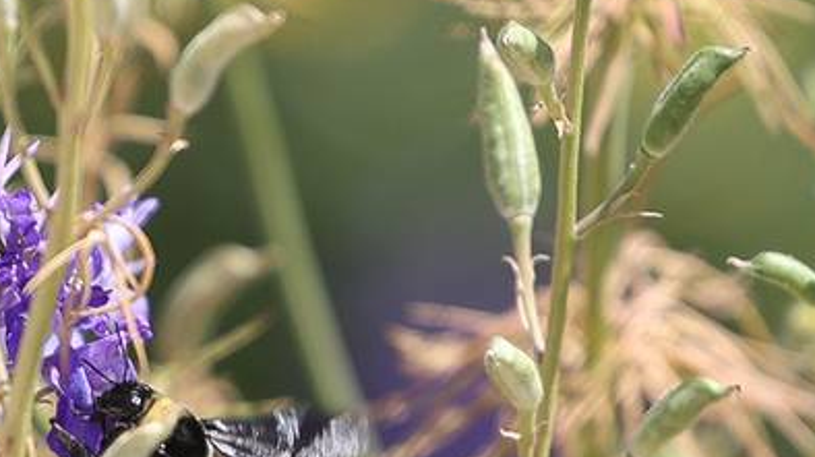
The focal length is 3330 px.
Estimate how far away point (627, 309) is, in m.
0.352
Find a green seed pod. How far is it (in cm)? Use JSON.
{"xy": [505, 137], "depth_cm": 25.7}
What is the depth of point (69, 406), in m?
0.265
